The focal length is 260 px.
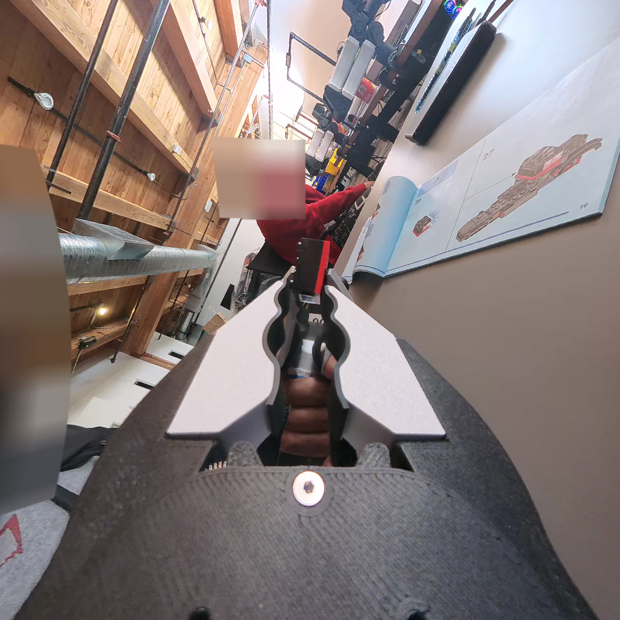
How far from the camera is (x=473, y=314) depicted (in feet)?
0.552

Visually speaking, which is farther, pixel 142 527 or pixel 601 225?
pixel 601 225

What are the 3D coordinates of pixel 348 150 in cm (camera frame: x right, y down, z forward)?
(24.4, -101.5, 165.7)

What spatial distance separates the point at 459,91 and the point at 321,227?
41.98 inches

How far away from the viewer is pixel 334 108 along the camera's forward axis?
1.056 meters

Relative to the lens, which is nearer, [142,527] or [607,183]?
[142,527]

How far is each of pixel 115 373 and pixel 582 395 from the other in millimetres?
5947

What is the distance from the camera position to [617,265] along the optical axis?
110mm

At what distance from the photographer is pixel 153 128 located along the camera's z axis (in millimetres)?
3494

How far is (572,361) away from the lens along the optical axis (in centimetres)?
11.0

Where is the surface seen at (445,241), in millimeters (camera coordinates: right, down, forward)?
(118, -60, 227)

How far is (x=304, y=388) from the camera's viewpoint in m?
0.209

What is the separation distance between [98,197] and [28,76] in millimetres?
1159

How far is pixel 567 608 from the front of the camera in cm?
4.1

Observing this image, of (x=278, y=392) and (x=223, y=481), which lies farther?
(x=278, y=392)

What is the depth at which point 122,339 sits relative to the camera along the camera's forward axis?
4.973m

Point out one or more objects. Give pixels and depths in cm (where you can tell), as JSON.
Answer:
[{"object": "open instruction booklet", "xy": [503, 201], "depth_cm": 18.4}, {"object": "table", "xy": [486, 352], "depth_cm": 14.8}, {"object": "red sleeve", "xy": [301, 225]}]

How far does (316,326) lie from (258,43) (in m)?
6.914
